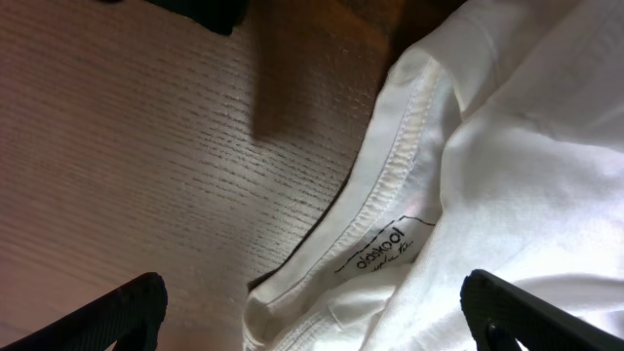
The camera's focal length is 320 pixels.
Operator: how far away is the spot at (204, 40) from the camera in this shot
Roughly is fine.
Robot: 12 centimeters
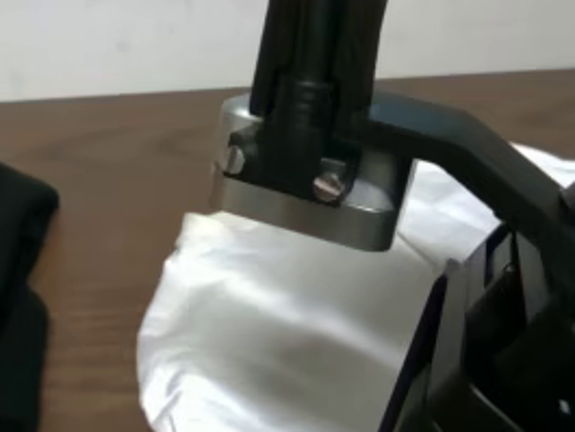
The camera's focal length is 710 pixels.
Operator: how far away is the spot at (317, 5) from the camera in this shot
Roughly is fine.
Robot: 12 centimeters
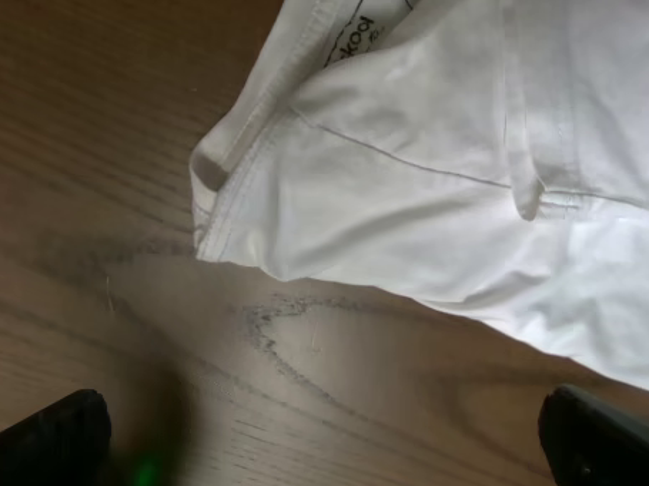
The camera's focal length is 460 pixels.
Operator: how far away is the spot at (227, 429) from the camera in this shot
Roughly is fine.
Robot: 26 centimeters
